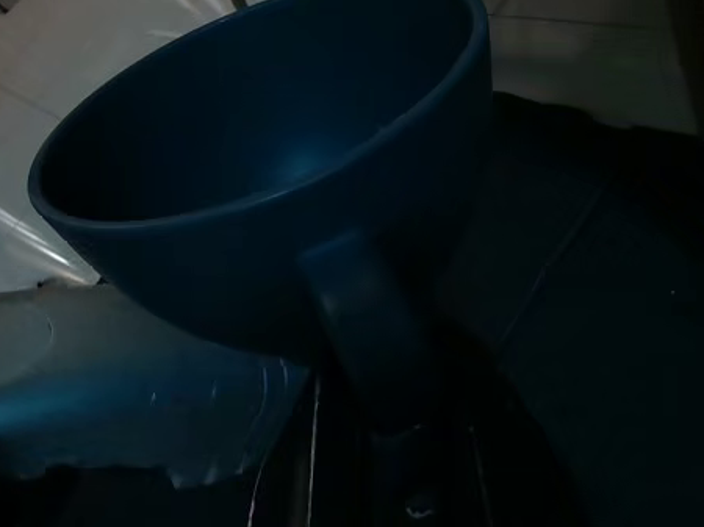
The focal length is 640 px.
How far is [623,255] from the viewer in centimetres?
74.9

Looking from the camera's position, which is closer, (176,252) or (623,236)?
(176,252)

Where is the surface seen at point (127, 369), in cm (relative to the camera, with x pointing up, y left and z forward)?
(-4.2, 8.9, 24.9)

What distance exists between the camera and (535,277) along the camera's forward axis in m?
0.798

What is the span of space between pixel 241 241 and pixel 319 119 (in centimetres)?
9.1

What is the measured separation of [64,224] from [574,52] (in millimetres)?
994

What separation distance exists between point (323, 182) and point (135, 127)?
8.7 centimetres

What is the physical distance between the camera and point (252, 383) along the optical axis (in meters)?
0.257

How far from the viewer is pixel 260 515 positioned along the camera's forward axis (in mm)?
67

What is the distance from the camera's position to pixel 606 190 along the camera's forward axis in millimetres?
804

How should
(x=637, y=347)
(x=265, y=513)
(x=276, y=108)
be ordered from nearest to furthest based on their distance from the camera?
(x=265, y=513) < (x=276, y=108) < (x=637, y=347)

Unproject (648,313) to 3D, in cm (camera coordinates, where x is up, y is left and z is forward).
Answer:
(-5.4, -32.7, 70.1)

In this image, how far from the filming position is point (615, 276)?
0.743 meters

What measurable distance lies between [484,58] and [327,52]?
71 millimetres

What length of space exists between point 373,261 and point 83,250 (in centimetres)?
4.3

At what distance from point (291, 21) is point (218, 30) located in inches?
0.68

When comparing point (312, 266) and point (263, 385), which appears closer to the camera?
point (312, 266)

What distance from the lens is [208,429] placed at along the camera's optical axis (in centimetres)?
26.5

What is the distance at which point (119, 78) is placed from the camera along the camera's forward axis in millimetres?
137

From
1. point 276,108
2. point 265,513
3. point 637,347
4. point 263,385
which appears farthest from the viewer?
point 637,347

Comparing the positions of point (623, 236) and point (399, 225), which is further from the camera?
point (623, 236)

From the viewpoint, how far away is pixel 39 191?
100 millimetres

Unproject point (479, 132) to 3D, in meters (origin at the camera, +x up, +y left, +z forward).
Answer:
(0.019, -0.018, 0.090)
